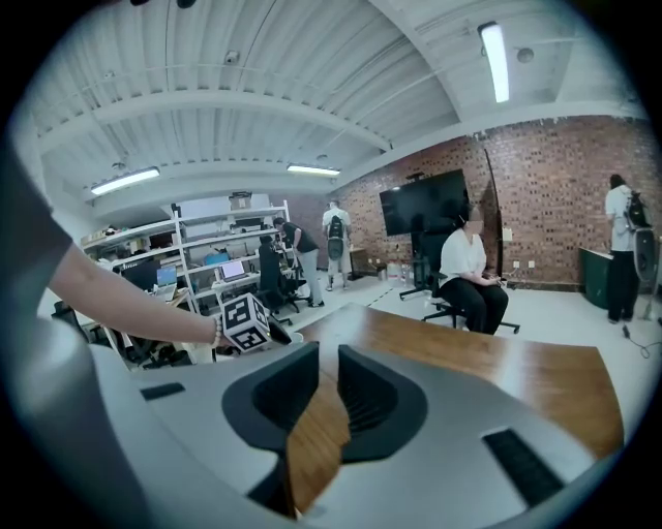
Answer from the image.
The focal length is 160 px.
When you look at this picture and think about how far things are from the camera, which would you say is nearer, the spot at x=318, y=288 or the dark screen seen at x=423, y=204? dark screen seen at x=423, y=204
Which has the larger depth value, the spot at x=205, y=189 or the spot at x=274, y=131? spot at x=205, y=189
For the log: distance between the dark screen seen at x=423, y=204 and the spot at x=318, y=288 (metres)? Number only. 2.00
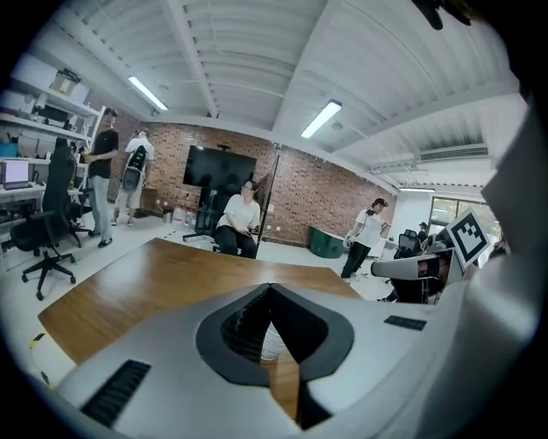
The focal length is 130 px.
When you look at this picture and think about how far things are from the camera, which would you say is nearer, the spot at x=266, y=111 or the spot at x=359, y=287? spot at x=359, y=287
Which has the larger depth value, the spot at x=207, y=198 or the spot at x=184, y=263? spot at x=207, y=198
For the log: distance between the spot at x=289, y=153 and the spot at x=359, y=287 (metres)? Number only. 3.24
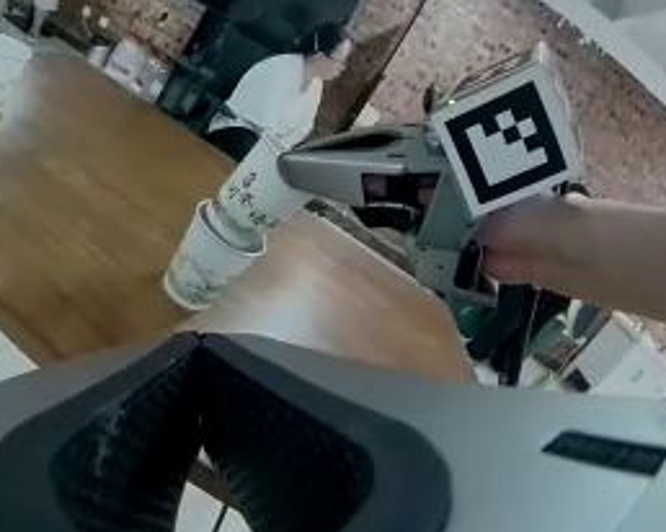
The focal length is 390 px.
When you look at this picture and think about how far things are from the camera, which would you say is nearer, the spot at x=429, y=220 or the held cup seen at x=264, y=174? spot at x=429, y=220
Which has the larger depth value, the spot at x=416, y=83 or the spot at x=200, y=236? spot at x=416, y=83
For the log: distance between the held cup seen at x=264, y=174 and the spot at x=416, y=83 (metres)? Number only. 3.04
